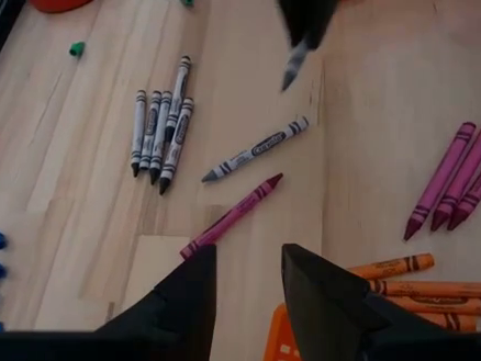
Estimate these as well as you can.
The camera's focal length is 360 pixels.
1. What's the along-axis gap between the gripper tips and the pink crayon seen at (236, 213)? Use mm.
That'd be 136 mm.
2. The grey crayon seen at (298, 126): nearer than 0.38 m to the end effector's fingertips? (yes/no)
yes
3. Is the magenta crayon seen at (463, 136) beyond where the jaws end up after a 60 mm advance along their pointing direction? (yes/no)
yes
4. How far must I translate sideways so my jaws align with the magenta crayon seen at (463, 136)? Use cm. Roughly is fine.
About 15 cm right.
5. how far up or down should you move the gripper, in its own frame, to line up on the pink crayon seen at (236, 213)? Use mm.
It's 38 mm down in the gripper's frame.
